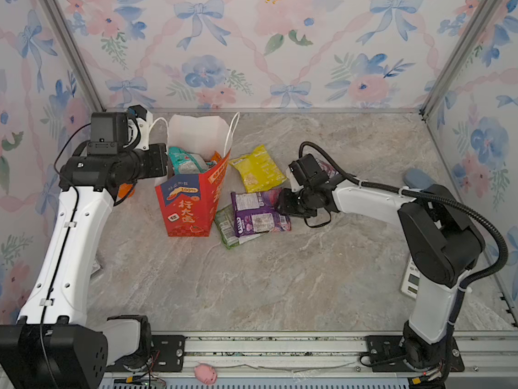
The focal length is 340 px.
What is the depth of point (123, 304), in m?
0.824
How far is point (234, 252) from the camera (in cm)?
90.6
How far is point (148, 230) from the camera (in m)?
0.943
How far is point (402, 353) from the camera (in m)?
0.742
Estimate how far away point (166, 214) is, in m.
0.826
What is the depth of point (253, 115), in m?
1.218
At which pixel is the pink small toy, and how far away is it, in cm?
(208, 374), 71.2 cm
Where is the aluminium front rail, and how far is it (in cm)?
(325, 367), 73.8 cm
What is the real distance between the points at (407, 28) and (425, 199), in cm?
67.7
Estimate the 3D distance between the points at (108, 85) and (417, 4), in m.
1.004
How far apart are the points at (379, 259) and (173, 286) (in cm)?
53.6
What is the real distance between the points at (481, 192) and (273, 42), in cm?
75.5
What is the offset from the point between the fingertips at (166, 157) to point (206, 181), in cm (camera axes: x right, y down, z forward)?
9.3, 5.4, -1.5
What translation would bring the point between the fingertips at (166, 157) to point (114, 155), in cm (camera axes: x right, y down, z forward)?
-3.7, -1.0, -21.4
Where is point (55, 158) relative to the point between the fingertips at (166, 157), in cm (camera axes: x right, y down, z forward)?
-12.9, -0.4, -22.4
